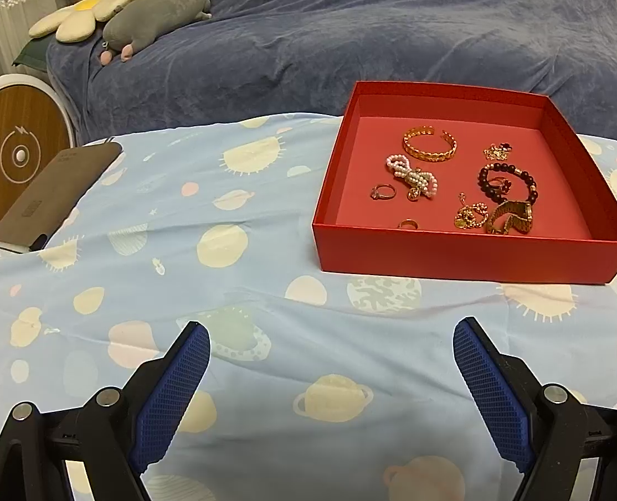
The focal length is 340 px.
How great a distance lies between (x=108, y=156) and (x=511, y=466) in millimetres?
544

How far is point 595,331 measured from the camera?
178 millimetres

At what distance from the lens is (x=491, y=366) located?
8.0 centimetres

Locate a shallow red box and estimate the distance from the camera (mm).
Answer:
(470, 258), 209 mm

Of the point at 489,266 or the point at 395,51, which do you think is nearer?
the point at 489,266

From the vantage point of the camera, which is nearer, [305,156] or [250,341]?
[250,341]

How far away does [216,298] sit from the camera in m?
0.247

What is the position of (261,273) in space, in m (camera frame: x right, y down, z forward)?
(-0.035, 0.017, 0.258)

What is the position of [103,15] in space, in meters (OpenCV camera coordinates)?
(-0.726, -0.785, 0.811)

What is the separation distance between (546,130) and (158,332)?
44.4cm

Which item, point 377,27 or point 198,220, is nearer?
point 198,220

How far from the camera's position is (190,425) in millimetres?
184

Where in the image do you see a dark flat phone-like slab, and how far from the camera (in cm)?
(54,200), 35.6 cm

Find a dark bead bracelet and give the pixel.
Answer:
(506, 182)

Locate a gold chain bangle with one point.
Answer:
[430,143]

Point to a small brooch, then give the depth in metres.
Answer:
[498, 150], 0.318 metres

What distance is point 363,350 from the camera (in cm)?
20.6

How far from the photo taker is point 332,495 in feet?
0.493

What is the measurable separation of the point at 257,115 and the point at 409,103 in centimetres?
56.4

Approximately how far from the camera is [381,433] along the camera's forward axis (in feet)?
0.560

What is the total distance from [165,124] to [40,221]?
0.658 metres

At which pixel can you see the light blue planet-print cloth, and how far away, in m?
(247, 250), 0.275 m

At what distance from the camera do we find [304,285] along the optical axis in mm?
246
